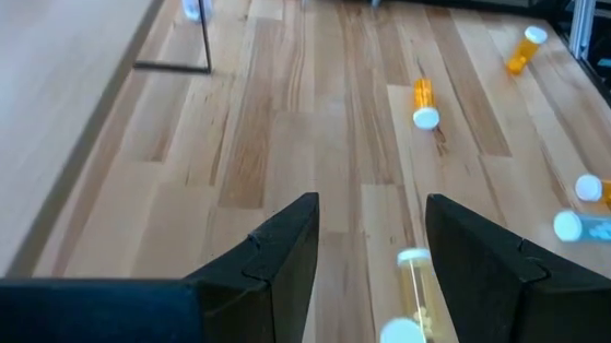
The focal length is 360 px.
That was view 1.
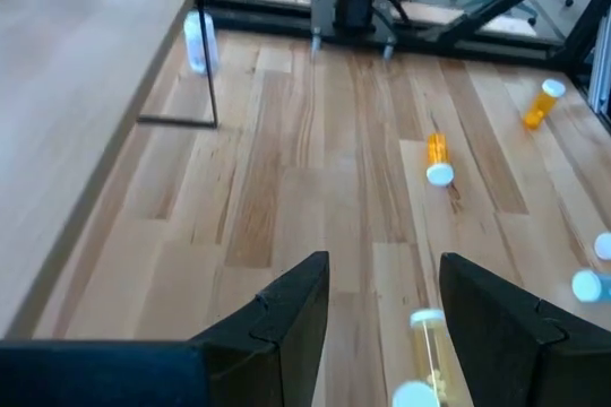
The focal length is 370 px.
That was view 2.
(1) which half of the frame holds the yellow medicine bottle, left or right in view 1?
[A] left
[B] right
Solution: B
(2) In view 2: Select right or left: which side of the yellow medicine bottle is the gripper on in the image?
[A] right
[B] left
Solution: B
